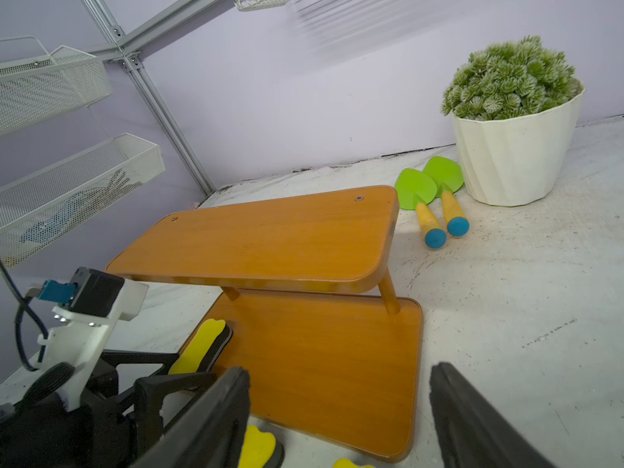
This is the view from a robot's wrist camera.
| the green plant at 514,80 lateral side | Right |
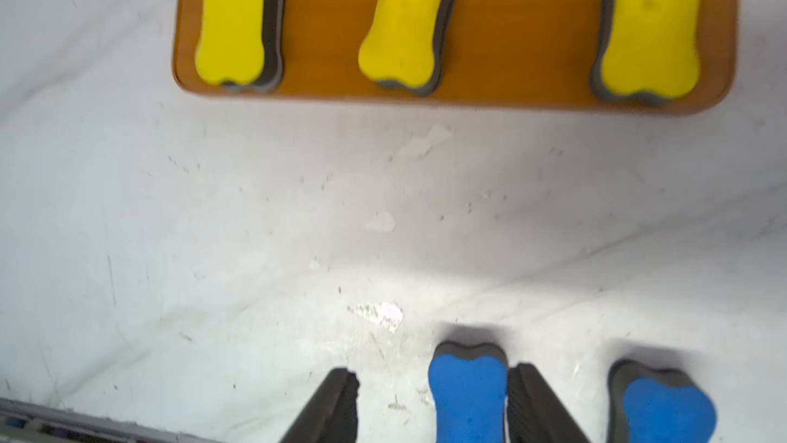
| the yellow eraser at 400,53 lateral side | Left |
